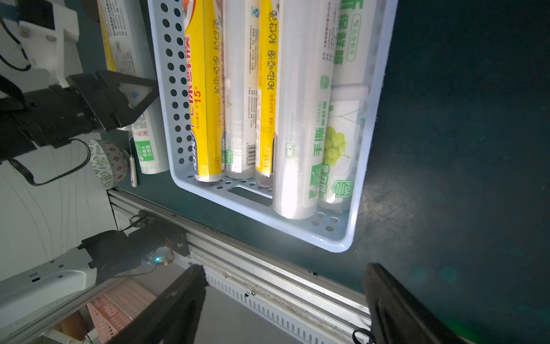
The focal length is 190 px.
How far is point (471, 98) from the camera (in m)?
0.167
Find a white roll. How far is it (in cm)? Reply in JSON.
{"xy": [308, 18], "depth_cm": 13.7}
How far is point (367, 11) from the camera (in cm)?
14.8
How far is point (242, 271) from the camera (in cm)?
38.8
